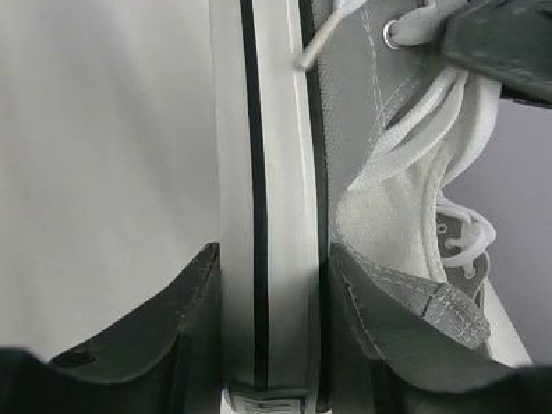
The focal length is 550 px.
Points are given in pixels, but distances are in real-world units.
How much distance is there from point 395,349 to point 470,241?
0.342 metres

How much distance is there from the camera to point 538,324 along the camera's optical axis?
623 mm

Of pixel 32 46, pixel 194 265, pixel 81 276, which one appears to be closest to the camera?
pixel 194 265

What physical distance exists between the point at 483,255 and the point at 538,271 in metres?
0.262

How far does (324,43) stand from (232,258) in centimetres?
5.9

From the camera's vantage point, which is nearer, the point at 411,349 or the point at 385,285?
the point at 411,349

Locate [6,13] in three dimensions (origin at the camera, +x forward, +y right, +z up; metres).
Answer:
(0.310, -0.157, 0.113)

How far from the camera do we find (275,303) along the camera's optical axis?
12.6 centimetres

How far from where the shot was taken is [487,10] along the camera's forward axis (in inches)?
6.18

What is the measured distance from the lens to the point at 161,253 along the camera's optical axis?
311 mm

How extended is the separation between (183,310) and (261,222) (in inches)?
1.38

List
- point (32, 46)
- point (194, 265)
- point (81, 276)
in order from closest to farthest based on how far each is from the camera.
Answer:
point (194, 265) < point (81, 276) < point (32, 46)

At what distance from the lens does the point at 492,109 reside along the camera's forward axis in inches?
6.92

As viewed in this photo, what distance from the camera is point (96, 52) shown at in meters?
0.345

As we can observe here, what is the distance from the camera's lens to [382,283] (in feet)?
0.469

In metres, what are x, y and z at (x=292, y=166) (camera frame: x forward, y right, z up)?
(0.128, 0.004, 0.010)

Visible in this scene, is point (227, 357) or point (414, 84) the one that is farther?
point (414, 84)

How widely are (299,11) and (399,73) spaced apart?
45 millimetres

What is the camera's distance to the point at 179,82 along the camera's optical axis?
387 mm

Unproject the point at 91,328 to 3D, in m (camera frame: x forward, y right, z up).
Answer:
(0.263, -0.089, -0.058)

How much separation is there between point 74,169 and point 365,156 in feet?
0.642

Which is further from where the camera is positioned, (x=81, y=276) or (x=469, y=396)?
(x=81, y=276)

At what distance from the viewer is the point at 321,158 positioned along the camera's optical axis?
0.132m
